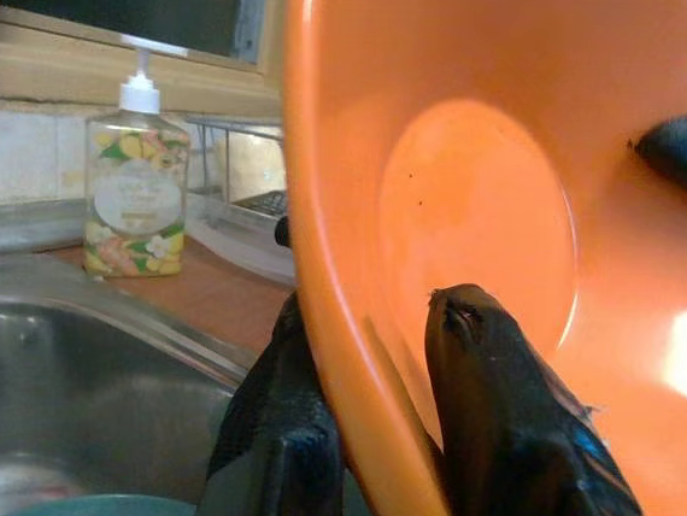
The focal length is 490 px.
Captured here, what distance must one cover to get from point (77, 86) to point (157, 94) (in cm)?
12.5

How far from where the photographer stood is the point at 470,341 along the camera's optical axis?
0.073 m

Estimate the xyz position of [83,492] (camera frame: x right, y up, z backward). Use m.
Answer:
(-0.177, -0.160, -0.329)

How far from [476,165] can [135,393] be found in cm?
28.0

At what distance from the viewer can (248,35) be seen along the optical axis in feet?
2.211

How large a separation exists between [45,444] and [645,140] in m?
0.393

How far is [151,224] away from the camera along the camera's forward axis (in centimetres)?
39.0

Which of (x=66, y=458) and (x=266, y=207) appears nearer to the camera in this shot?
(x=66, y=458)

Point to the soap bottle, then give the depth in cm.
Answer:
[135, 186], 37.3 cm

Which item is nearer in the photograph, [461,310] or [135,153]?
[461,310]

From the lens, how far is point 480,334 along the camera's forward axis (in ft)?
0.239

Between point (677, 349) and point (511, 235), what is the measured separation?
6.1 cm

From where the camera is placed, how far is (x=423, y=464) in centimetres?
6.1

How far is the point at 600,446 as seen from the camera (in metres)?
0.061

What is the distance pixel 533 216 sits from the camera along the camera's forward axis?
5.60 inches

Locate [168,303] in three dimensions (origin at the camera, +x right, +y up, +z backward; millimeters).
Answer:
(-134, -35, -374)

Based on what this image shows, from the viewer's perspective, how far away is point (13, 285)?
33.9 cm
